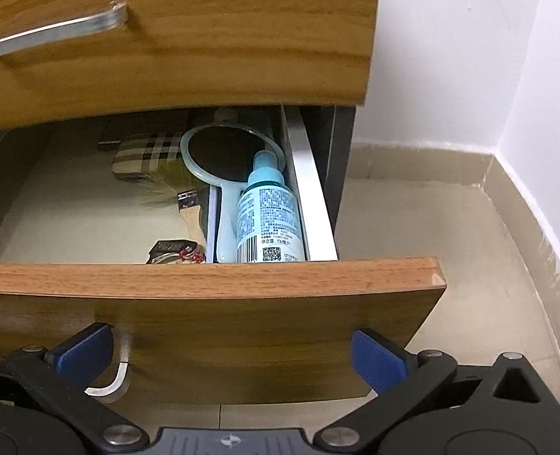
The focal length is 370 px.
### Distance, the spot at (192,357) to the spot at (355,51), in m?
about 0.182 m

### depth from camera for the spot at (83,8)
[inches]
about 6.2 in

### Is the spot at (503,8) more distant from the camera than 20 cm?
yep

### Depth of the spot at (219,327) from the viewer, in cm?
about 12.0 cm

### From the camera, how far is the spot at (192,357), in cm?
about 13.1 cm

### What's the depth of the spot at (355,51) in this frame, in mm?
about 197 mm

